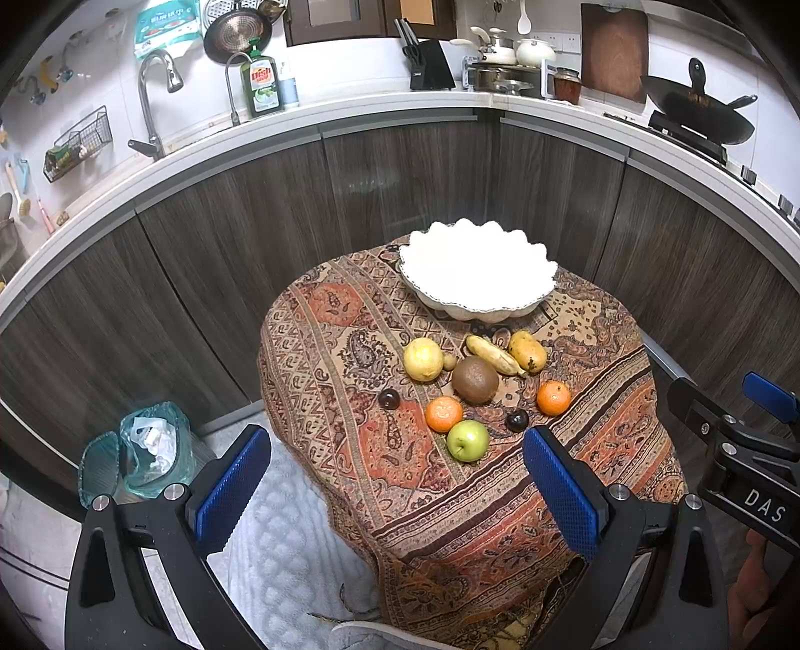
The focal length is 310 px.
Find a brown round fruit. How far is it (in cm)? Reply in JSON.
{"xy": [473, 378], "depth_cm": 37.2}
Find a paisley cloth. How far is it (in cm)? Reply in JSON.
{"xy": [465, 549], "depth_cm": 26.9}
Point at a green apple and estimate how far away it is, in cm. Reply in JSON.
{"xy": [468, 438], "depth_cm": 31.9}
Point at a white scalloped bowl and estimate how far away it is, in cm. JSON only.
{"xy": [470, 271], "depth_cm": 58.2}
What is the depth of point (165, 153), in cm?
66.6
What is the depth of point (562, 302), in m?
0.515
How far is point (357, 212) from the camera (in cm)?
65.7
